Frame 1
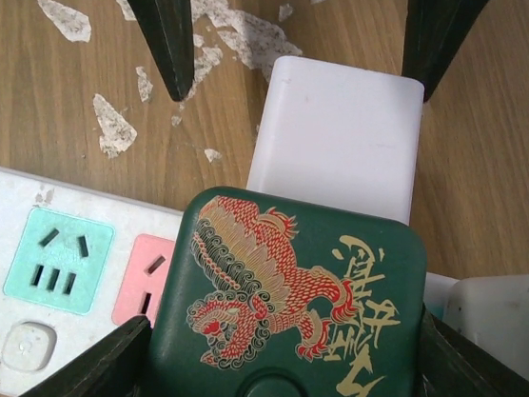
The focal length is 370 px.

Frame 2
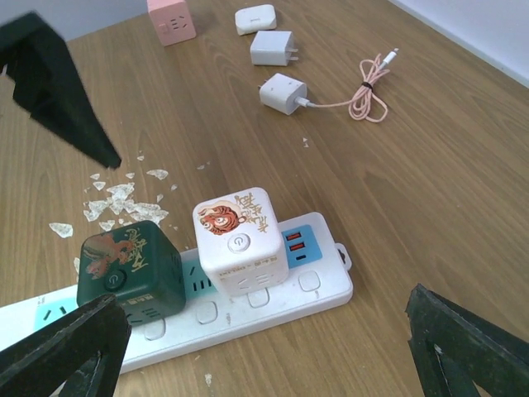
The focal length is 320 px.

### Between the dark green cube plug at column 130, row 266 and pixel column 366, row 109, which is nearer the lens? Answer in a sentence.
In the comparison between pixel column 366, row 109 and the dark green cube plug at column 130, row 266, the closer to the camera is the dark green cube plug at column 130, row 266.

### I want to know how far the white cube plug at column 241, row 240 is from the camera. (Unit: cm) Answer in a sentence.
From where the picture was taken, the white cube plug at column 241, row 240 is about 21.2cm away.

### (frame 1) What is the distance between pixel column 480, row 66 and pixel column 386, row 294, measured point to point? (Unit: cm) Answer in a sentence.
The distance from pixel column 480, row 66 to pixel column 386, row 294 is 16.0cm.

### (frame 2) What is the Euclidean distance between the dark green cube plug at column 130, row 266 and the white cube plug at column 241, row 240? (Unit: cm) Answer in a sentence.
The distance separating the dark green cube plug at column 130, row 266 and the white cube plug at column 241, row 240 is roughly 7.6cm.

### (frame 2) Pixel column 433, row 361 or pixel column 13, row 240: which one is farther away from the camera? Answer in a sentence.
Between pixel column 433, row 361 and pixel column 13, row 240, the one lying at greater depth is pixel column 13, row 240.

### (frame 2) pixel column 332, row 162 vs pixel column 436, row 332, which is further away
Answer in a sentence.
Between pixel column 436, row 332 and pixel column 332, row 162, the one that lies farther from the camera is pixel column 332, row 162.

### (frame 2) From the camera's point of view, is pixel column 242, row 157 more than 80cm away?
no

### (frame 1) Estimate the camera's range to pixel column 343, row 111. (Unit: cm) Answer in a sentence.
The camera sees pixel column 343, row 111 at a depth of 11.1cm.

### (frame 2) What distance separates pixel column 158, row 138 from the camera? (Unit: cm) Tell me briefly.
Pixel column 158, row 138 sits 41.3cm from the camera.

